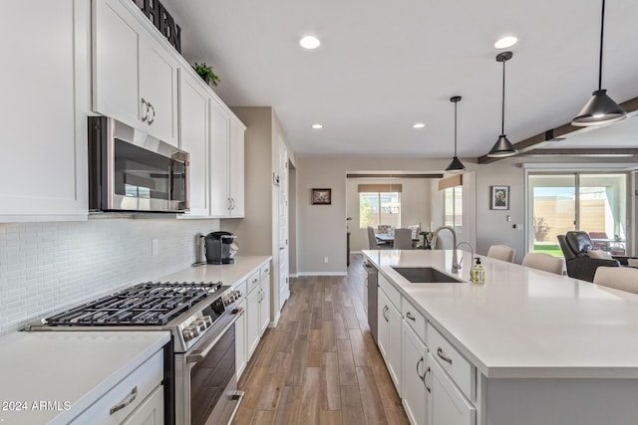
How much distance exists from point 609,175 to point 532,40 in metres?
6.44

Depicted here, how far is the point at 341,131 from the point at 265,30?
2.59 metres

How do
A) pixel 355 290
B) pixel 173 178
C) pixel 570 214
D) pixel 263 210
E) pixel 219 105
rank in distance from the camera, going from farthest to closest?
pixel 570 214
pixel 355 290
pixel 263 210
pixel 219 105
pixel 173 178

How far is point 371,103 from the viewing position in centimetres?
333

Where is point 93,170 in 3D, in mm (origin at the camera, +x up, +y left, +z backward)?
(162, 872, -1140)

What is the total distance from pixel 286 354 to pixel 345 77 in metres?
2.62

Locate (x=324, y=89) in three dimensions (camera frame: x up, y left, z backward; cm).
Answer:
(123, -5, -294)

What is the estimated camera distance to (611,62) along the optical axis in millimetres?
2443

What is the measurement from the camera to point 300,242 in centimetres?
638

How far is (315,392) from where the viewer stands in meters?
2.19

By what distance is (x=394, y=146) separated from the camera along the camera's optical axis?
18.3 ft

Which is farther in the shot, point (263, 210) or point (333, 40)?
point (263, 210)

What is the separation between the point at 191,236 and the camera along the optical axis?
2.71 meters

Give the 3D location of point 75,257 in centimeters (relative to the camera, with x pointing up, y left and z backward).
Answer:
(-22, 119, -144)

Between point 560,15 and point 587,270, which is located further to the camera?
point 587,270

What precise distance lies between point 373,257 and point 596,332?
7.03ft

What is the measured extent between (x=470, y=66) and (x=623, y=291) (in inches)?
76.5

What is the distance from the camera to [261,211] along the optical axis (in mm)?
3373

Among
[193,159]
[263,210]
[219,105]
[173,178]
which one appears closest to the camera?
[173,178]

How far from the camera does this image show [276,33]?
80.2 inches

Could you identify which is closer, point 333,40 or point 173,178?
point 173,178

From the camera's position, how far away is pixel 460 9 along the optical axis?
69.9 inches

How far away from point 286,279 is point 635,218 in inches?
289
